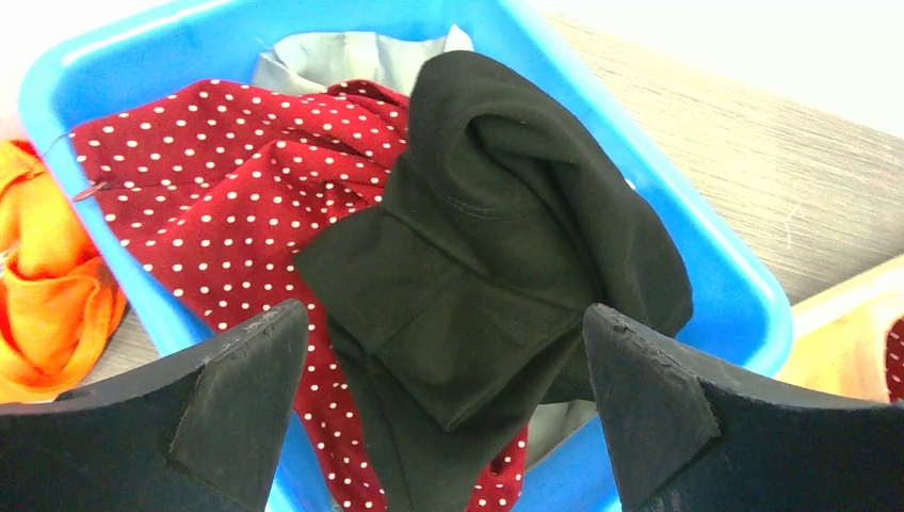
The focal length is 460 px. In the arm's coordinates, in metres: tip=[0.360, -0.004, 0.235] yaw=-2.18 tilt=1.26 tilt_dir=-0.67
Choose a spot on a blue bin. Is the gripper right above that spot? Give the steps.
Blue bin: at (196, 40)
Spot straight below the gripper: (413, 363)
Gap right in the image ≈ -0.143 m
Gap up in the image ≈ 0.195 m
Image right, in the arm's axes = (cos(yaw), sin(yaw)) = (cos(-2.18), sin(-2.18)) = (-0.572, -0.820)
Image up, in the arm's axes = (-sin(yaw), cos(yaw)) = (0.820, -0.572)
Move = gap right * image right + gap up * image up = -0.143 * (-0.572, -0.820) + 0.195 * (0.820, -0.572) = (0.242, 0.006) m
New position = tip + move = (0.360, -0.004) + (0.242, 0.006) = (0.602, 0.002) m
Length of the move = sqrt(0.242^2 + 0.006^2) = 0.242 m
Lined up (within 0.02 m)? 0.242 >= 0.02, so no
